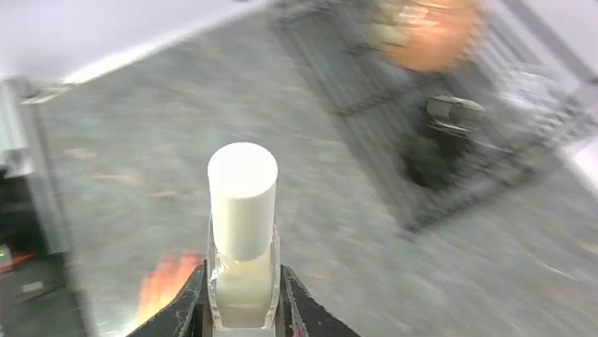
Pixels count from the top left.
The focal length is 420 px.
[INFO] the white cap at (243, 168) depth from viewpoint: 9.3 cm
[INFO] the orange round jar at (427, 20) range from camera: 46.6 cm
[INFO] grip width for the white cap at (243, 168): 1.4 cm
